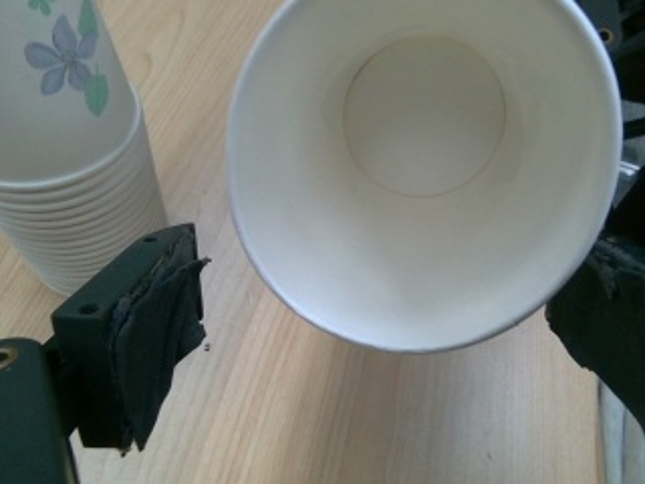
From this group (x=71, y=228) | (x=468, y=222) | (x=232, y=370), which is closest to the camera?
(x=468, y=222)

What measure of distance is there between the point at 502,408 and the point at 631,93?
0.540ft

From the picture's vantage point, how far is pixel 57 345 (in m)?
0.07

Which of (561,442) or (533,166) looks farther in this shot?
(561,442)

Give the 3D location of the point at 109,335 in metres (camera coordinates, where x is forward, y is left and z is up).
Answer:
(0.067, 0.033, -0.014)

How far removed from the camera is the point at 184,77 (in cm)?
32.7

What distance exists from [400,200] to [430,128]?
0.063 ft

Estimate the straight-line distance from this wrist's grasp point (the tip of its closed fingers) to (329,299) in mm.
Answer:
31

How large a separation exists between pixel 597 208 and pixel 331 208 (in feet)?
0.17

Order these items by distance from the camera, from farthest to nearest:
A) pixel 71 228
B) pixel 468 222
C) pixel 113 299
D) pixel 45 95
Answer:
pixel 71 228, pixel 45 95, pixel 468 222, pixel 113 299

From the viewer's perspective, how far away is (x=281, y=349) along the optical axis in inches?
9.03

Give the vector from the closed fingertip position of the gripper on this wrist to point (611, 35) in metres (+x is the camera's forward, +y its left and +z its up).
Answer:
(0.010, -0.070, 0.065)

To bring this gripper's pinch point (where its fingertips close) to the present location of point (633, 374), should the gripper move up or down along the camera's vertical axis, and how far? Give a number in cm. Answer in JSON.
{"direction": "down", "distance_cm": 1.7}

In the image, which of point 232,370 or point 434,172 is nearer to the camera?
point 434,172

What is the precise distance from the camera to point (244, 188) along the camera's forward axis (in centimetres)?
8.1

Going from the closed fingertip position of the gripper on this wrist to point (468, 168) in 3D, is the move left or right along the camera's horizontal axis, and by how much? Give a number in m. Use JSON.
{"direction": "right", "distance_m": 0.024}

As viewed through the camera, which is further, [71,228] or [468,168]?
[71,228]

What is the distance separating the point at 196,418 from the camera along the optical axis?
206 millimetres

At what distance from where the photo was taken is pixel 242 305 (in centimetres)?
23.9

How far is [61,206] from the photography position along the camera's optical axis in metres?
0.16

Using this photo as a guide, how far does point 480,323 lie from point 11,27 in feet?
0.46

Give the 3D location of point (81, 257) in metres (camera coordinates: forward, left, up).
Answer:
(0.194, 0.107, -0.007)

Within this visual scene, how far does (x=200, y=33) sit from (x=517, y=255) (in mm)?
352

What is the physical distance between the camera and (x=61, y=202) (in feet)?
0.53

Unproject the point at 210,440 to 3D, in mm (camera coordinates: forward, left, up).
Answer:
(202, 52, -92)

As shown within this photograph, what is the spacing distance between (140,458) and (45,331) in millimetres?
79

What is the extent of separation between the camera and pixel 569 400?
239 mm
